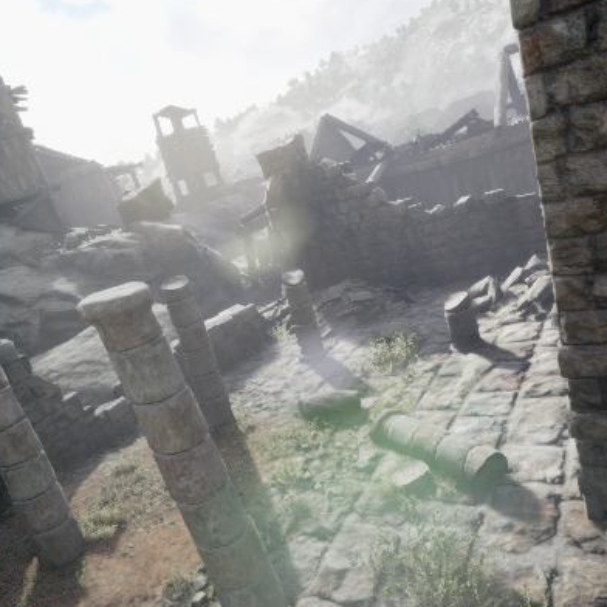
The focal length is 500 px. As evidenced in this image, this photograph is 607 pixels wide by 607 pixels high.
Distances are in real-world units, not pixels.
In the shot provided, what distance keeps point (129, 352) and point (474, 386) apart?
683cm

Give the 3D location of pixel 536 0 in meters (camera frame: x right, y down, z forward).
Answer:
(1.78, -2.33, 3.86)

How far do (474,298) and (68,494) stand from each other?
33.1ft

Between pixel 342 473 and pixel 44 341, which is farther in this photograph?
pixel 44 341

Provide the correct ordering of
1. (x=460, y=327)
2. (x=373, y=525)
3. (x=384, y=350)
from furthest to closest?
(x=384, y=350), (x=460, y=327), (x=373, y=525)

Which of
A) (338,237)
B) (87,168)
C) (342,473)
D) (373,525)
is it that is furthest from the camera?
(87,168)

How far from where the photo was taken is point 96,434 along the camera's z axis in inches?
403

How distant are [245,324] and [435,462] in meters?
8.27

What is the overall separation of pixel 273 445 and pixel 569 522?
177 inches

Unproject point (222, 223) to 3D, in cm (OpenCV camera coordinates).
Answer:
(-655, -638, 3926)

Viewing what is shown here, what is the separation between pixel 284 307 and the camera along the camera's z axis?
1602 cm

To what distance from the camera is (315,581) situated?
5800 mm

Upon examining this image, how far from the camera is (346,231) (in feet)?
55.1

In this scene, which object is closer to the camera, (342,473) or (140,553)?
(140,553)

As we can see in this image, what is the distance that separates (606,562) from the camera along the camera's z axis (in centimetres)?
509

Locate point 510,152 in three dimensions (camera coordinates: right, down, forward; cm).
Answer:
(786, -577, 1922)

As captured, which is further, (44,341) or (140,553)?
(44,341)

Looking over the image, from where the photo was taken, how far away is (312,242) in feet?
56.5

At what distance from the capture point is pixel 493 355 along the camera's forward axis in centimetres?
995

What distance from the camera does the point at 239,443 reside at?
9.21 m

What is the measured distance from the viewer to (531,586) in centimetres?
505

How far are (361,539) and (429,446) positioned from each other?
1653 millimetres
